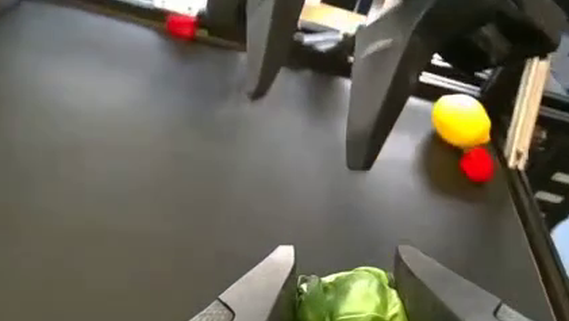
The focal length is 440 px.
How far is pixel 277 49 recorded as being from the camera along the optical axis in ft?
0.502

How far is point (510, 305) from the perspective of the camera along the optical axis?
361 millimetres

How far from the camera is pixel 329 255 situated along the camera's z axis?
35.4 centimetres

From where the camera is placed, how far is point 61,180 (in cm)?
34.7

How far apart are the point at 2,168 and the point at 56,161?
0.037 meters

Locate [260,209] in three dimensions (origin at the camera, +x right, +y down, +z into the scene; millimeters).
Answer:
(-20, 42, 372)

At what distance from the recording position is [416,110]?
0.538 m

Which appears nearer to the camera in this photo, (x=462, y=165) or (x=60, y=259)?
(x=60, y=259)

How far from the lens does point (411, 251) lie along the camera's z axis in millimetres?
98

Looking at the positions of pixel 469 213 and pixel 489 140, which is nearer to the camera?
pixel 469 213

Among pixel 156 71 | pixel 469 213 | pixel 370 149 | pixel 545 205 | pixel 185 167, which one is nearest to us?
pixel 370 149

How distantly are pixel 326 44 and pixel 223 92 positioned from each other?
0.503 feet

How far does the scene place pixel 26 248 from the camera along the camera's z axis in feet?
0.988

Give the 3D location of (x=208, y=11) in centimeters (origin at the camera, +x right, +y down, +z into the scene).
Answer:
(-8.7, -17.1, 52.4)

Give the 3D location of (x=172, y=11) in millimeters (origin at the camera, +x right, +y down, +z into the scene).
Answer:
(-129, -171, 524)

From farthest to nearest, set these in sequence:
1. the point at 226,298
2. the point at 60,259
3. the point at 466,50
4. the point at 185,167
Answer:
the point at 185,167, the point at 60,259, the point at 466,50, the point at 226,298

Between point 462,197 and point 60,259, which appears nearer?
point 60,259

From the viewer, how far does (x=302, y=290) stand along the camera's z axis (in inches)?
3.98

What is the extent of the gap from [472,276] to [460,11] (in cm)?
27.5

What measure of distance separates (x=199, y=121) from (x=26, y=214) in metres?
0.171

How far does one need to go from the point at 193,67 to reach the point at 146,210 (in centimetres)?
20.4

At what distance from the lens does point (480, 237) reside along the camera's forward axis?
41.0 centimetres

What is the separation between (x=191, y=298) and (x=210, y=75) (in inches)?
10.41
